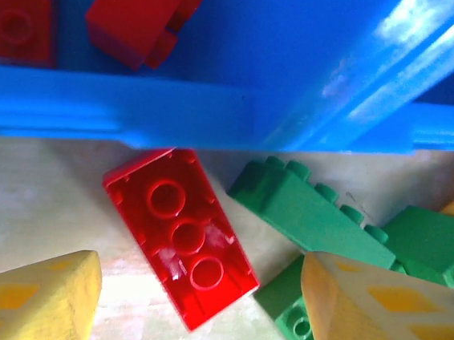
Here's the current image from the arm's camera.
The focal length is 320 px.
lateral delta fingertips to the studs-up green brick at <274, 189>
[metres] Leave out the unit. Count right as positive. 0.026
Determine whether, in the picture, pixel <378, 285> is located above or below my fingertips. below
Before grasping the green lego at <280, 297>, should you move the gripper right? yes
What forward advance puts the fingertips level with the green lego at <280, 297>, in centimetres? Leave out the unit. 1.9
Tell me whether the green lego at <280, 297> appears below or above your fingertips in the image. below
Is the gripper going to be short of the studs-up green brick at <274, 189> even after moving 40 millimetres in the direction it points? no
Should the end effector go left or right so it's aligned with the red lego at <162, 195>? left
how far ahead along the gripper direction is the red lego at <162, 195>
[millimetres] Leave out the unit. 20
